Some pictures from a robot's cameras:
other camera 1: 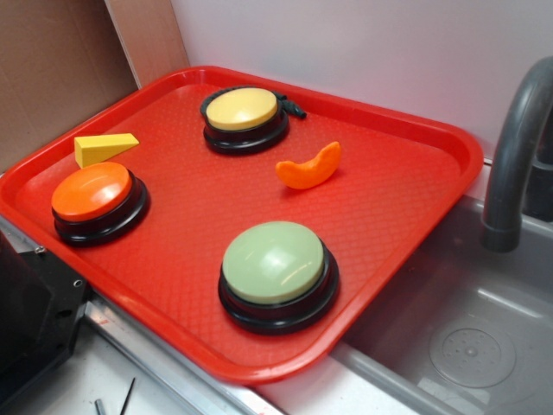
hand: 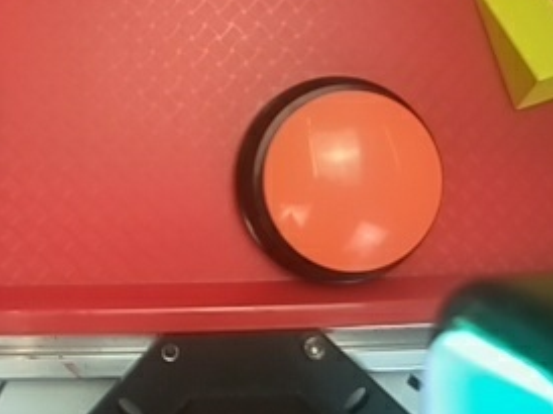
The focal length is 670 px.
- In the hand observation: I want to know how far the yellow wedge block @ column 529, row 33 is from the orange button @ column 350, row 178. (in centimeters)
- 11.7cm
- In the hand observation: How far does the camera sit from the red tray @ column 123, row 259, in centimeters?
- 29.8cm
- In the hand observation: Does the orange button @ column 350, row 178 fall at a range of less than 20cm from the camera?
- No
